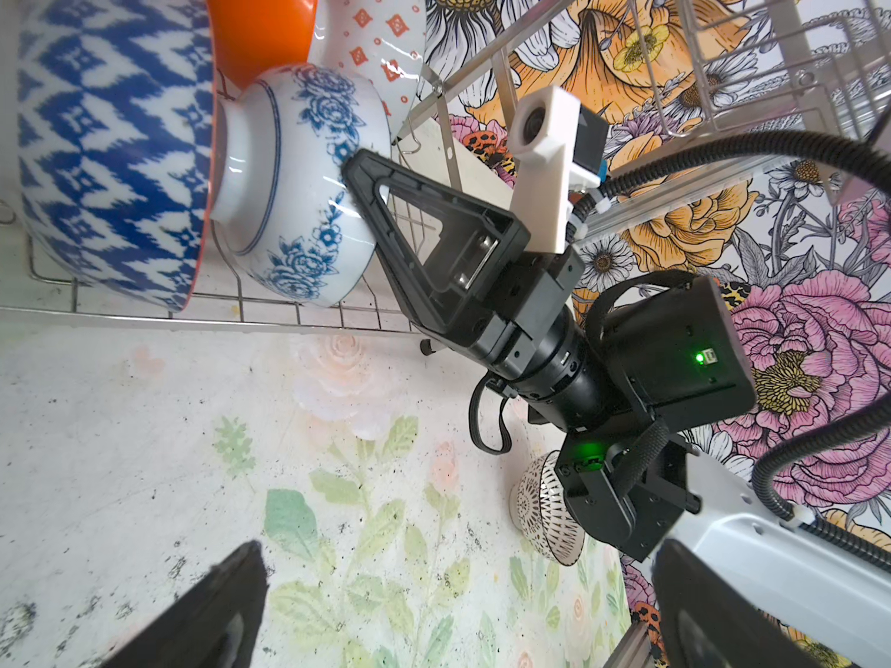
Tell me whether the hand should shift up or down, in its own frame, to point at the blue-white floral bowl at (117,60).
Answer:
up
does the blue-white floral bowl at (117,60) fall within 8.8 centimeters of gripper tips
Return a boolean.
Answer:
false
